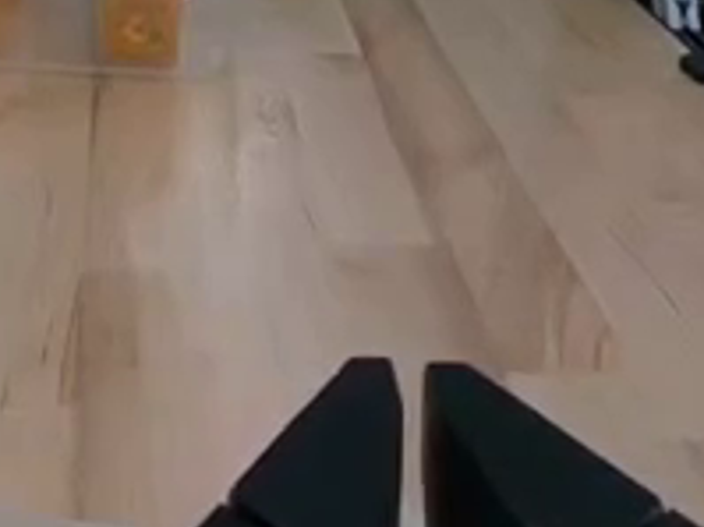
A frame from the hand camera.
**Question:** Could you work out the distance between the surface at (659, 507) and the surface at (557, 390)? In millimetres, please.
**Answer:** 313 mm

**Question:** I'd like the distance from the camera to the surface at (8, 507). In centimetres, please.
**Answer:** 31.3 cm

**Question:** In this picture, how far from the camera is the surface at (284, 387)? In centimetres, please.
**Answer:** 37.0 cm

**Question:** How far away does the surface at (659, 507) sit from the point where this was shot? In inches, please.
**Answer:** 3.0 in

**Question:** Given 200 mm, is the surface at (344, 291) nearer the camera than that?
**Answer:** nope

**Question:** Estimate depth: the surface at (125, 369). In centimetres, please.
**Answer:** 36.8 cm

